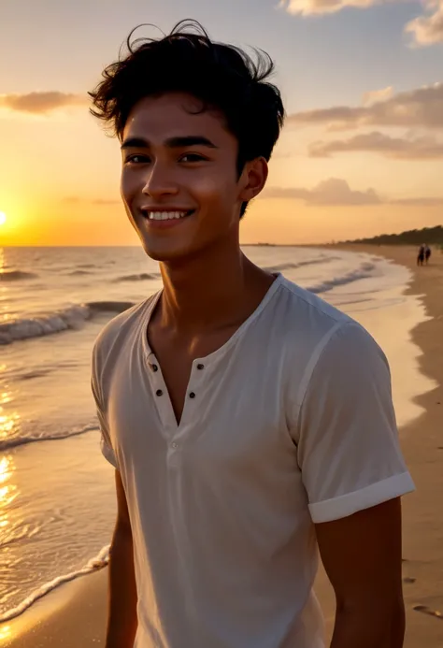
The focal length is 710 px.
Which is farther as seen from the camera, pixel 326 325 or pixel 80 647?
pixel 80 647

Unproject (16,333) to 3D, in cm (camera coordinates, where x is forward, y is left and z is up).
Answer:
(1688, 490, -22)

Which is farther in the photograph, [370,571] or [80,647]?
[80,647]

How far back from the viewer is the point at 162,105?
181 cm

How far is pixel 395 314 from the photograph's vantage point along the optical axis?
17.3 meters

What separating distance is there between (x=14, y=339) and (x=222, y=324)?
15120mm

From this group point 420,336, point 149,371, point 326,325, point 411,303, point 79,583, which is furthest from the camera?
point 411,303

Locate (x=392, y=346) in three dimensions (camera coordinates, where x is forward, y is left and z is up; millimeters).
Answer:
(12328, -2995, -392)

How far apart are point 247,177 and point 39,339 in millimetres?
14716

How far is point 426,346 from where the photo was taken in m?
12.3

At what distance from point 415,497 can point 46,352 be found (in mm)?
9961

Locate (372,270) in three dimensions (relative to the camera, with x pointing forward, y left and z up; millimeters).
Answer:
(42031, -8987, 3172)

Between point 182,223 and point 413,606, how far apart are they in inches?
114

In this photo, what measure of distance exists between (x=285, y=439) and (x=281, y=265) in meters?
49.8

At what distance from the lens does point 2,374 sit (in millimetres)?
11234

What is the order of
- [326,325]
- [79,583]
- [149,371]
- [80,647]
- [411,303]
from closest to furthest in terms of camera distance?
[326,325] → [149,371] → [80,647] → [79,583] → [411,303]

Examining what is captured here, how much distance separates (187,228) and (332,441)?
0.64m

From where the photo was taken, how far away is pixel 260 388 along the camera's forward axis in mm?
1573

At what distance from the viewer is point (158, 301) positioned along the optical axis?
2.07 m

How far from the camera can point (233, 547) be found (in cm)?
164

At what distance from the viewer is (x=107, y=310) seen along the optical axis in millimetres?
23203

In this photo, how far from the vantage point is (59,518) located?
5254mm
